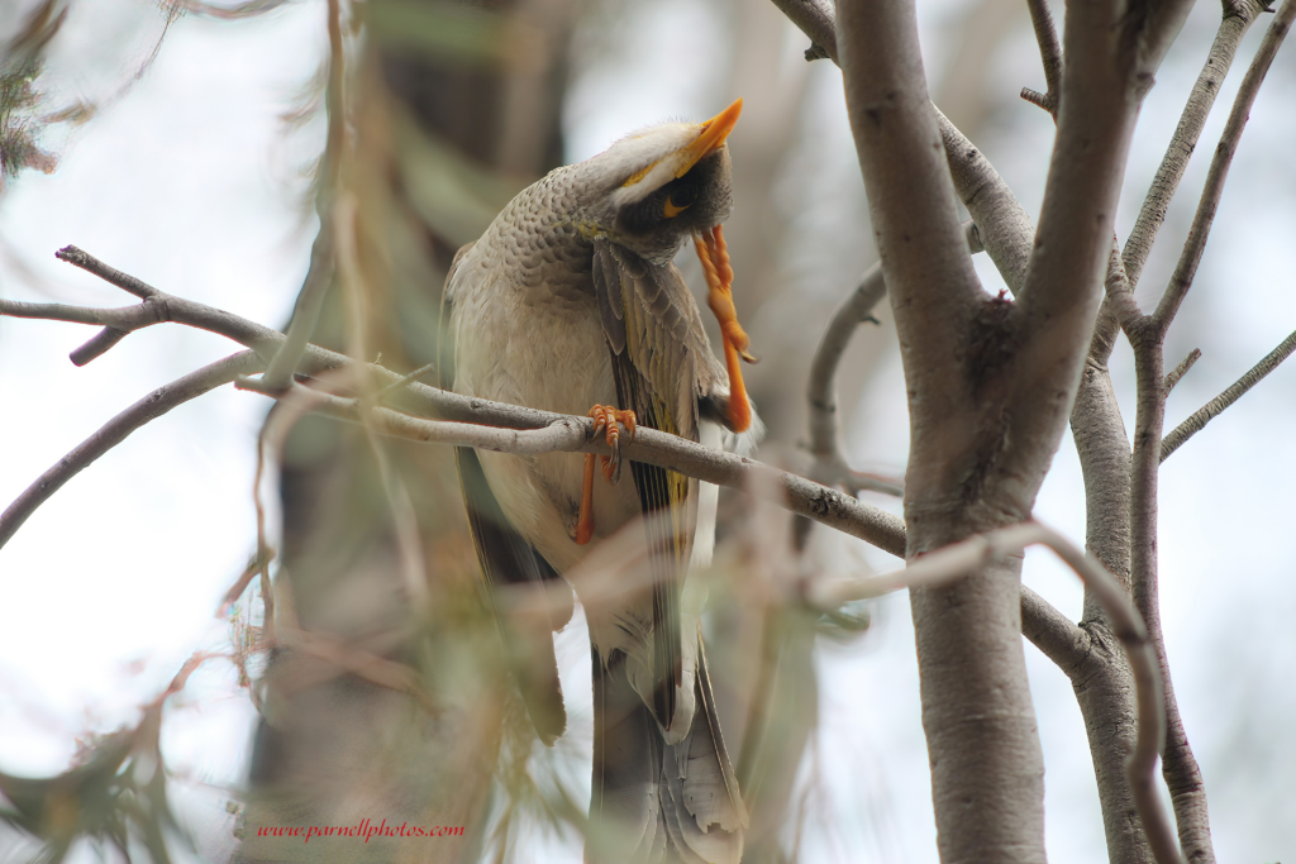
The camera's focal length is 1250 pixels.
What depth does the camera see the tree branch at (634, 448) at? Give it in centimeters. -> 34.8 centimeters
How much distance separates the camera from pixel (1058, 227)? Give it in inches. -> 9.7 inches
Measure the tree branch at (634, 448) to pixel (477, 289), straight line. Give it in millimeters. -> 173 millimeters
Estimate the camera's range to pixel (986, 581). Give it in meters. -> 0.253 meters
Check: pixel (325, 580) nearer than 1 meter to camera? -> yes
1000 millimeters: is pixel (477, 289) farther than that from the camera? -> no
